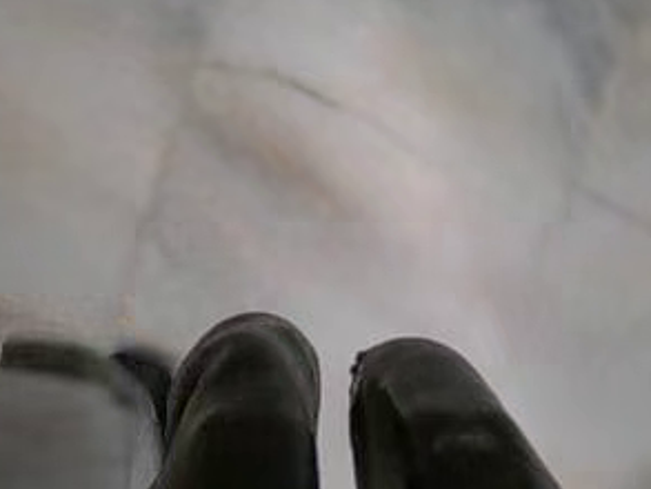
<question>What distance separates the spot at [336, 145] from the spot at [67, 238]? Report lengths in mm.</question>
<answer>196 millimetres</answer>
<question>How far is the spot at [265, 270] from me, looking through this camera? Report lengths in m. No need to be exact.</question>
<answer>0.62 metres</answer>
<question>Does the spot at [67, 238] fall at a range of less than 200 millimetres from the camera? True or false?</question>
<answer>false</answer>
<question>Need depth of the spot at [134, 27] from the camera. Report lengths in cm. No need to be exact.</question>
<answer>62 centimetres</answer>
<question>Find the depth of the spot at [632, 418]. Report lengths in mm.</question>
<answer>658 millimetres</answer>
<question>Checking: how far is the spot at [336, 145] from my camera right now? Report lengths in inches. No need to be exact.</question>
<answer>25 inches</answer>
